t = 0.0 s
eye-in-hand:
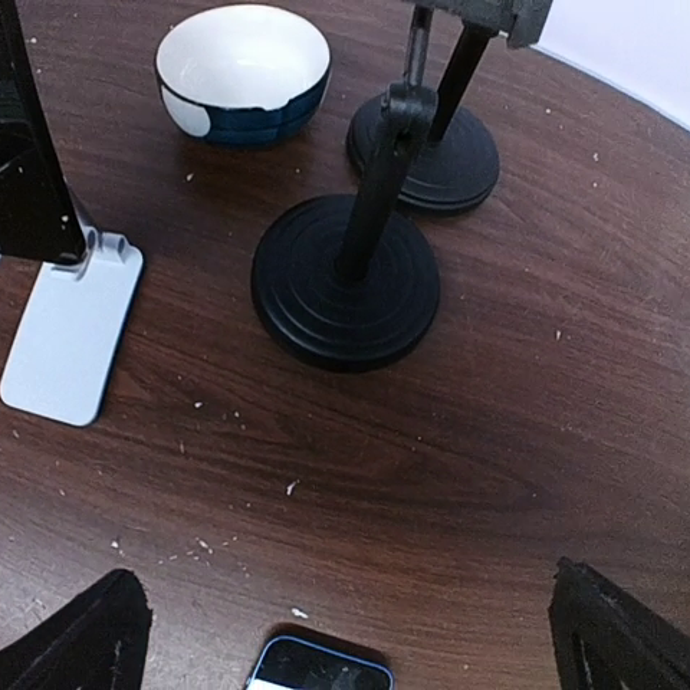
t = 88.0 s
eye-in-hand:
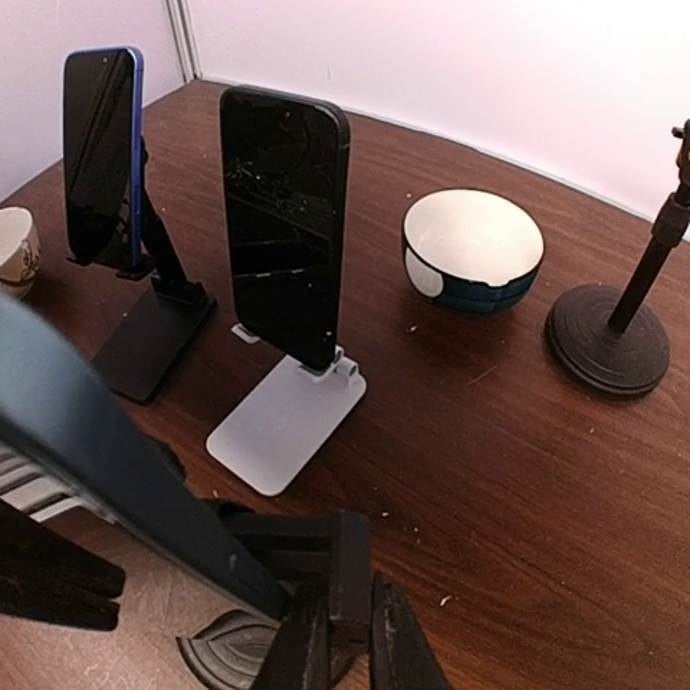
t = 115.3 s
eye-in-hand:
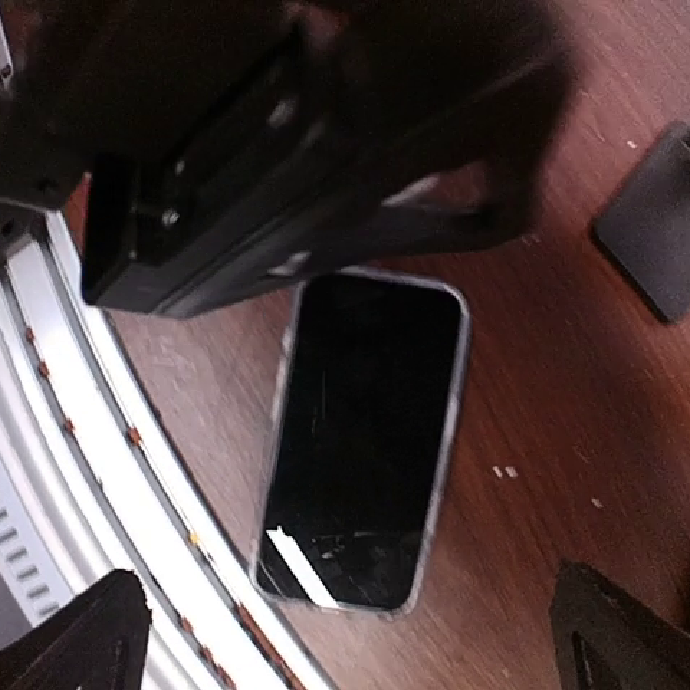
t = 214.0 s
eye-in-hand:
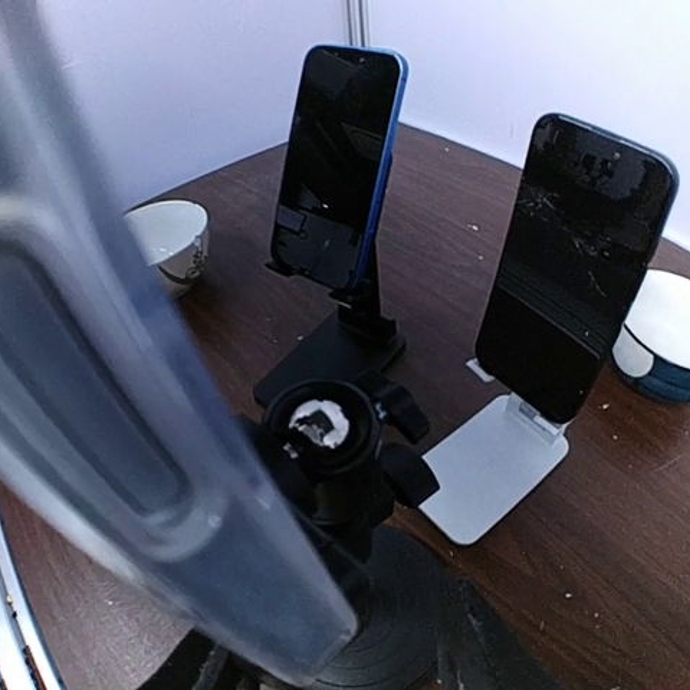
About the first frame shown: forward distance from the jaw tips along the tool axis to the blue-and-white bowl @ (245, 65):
29.7 cm
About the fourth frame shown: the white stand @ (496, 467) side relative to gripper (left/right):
right
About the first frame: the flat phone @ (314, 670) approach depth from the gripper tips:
6.3 cm
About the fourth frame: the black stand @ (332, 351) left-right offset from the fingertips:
1.0 cm to the left
